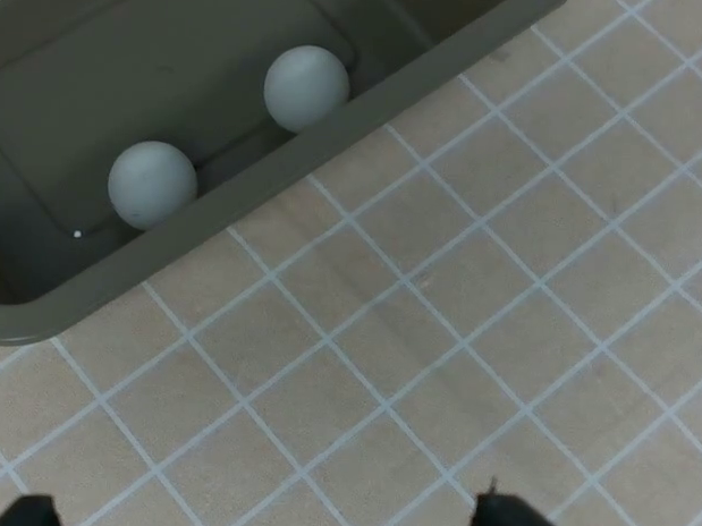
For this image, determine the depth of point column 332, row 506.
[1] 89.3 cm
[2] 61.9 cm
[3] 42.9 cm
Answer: [3]
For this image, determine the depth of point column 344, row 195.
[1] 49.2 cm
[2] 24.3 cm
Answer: [1]
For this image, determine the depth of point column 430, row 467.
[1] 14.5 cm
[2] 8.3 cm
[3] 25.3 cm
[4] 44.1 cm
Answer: [4]
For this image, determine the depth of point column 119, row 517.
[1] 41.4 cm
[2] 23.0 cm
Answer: [1]
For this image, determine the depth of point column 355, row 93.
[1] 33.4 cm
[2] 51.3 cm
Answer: [2]
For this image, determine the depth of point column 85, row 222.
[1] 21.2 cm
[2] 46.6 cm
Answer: [2]
